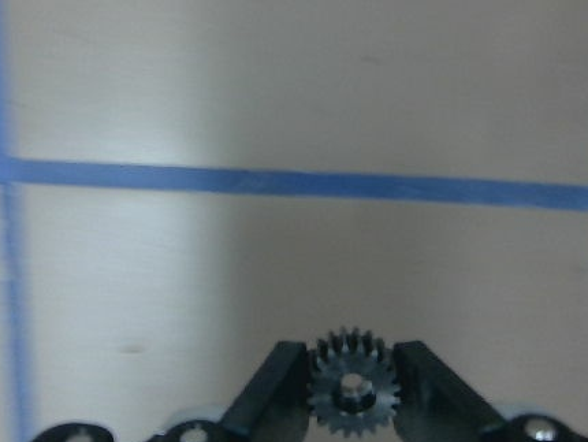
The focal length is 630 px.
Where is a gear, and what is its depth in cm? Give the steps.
Pixel: (354, 387)
Endpoints: (312, 381), (395, 381)
Size in the image = 395 - 312 = 83 px
Physical size ≈ 1.8 cm
Distance from the camera = focal length · physical size / size in the image = 630 · 1.8 / 83 = 13.7 cm
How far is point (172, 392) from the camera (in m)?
0.272
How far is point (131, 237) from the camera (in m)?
0.264
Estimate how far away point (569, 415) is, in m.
0.258
